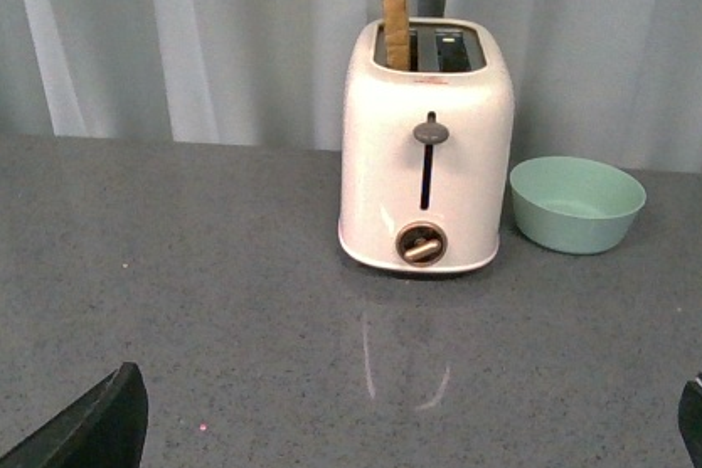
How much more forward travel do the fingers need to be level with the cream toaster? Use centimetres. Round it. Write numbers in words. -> thirty-seven centimetres
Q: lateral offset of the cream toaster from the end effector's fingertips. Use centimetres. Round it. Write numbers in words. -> right five centimetres
